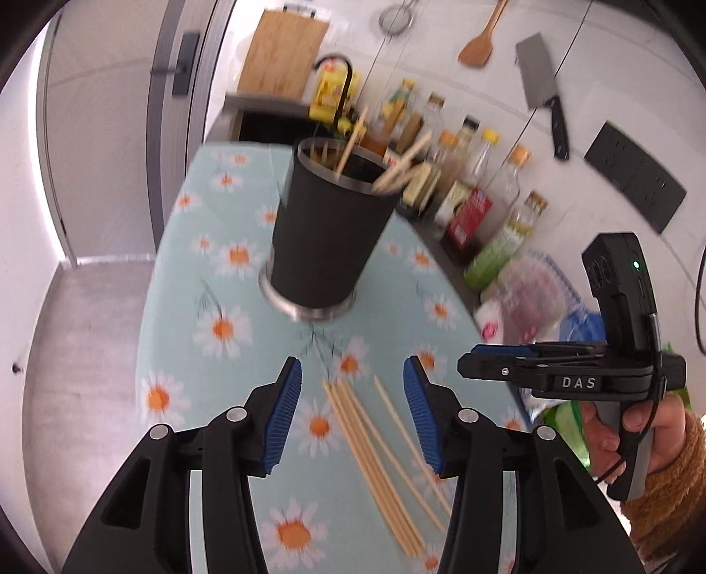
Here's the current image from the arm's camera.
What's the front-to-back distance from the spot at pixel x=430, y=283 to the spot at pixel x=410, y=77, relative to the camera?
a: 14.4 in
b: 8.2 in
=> b
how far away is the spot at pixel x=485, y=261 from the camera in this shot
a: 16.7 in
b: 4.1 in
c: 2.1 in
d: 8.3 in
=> a
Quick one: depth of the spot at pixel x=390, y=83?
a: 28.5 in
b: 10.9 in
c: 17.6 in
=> a
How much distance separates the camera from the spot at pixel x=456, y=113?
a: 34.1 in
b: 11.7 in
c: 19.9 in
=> c
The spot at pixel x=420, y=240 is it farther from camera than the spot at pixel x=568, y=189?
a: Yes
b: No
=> a
